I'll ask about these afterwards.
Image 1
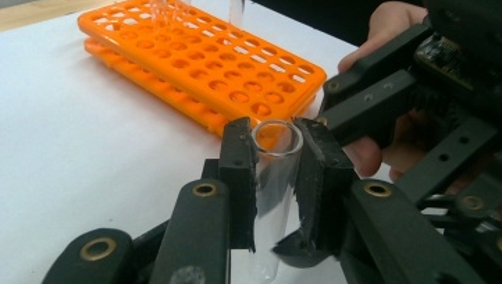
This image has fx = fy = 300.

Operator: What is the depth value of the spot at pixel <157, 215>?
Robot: That's 221 millimetres.
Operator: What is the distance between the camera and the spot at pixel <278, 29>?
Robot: Somewhere near 467 millimetres.
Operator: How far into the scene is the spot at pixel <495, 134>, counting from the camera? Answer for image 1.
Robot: Its depth is about 108 millimetres.
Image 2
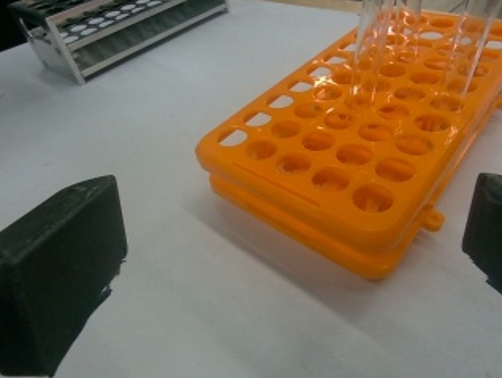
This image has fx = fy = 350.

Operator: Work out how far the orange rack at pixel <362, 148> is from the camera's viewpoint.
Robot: Roughly 180 millimetres.
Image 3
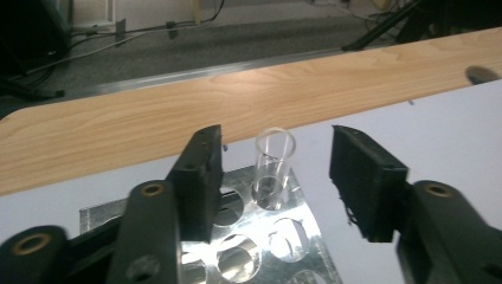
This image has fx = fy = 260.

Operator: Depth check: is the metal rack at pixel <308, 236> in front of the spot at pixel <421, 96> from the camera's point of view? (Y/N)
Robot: Y.
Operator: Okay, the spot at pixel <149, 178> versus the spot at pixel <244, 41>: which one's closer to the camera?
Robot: The spot at pixel <149, 178> is the nearer one.
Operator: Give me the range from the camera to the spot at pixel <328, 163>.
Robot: Close to 223 millimetres.
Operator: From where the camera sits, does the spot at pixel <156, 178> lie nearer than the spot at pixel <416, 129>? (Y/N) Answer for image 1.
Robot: N.
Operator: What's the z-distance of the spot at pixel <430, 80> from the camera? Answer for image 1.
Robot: It's 129 millimetres away.
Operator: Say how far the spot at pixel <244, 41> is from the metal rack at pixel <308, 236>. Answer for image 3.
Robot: Close to 1362 millimetres.
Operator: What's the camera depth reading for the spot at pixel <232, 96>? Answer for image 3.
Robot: The spot at pixel <232, 96> sits about 280 millimetres away.
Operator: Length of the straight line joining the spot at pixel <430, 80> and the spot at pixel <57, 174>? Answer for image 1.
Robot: My estimate is 251 millimetres.
